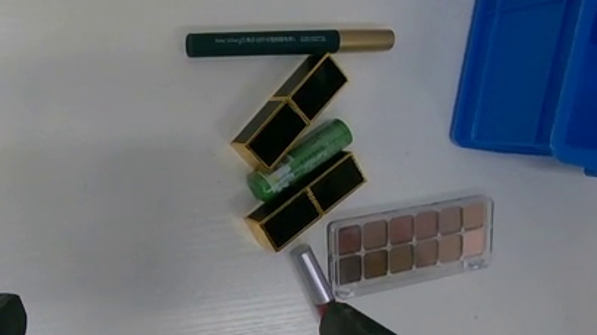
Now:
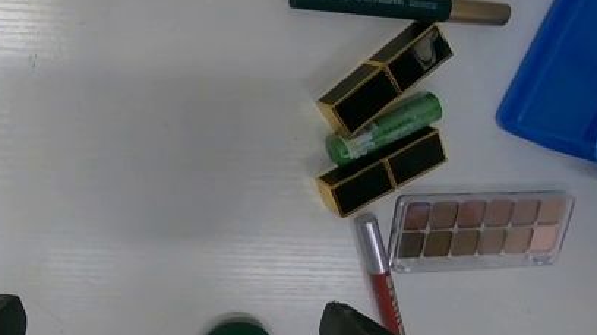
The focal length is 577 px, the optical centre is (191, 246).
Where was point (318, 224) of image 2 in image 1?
[255, 264]
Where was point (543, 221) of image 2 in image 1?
[469, 226]
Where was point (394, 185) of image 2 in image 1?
[320, 212]
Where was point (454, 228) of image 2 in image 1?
[387, 246]
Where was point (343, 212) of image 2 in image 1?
[276, 247]
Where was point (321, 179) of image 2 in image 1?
[249, 217]
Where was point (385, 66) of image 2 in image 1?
[289, 99]
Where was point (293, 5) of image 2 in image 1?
[190, 54]
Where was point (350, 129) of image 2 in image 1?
[268, 164]
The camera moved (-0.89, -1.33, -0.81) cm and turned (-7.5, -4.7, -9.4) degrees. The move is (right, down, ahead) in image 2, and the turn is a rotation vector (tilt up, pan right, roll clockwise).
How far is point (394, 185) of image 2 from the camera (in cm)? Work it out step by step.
In image 1: (320, 212)
Lens distortion: small
Corrected for the turn = (320, 212) rotated by (7.5, 4.7, 9.4) degrees = (383, 160)
Parallax in y = 160 - 185 = -25 px
Pixels from centre = 160 - 246 = -86 px
Depth = (focal length * move down - pixels from centre * move ahead) / parallax = (577 * (-1.33) - (-86) * (-0.81)) / (-25) = (-767.41 - 69.66) / (-25) = -837.07 / (-25) = 33.5 cm
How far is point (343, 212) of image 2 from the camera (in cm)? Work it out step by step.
In image 1: (276, 247)
Lens distortion: small
Corrected for the turn = (276, 247) rotated by (7.5, 4.7, 9.4) degrees = (331, 189)
Parallax in y = 189 - 212 = -23 px
Pixels from centre = 189 - 246 = -57 px
Depth = (focal length * move down - pixels from centre * move ahead) / parallax = (577 * (-1.33) - (-57) * (-0.81)) / (-23) = (-767.41 - 46.17) / (-23) = -813.58 / (-23) = 35.4 cm
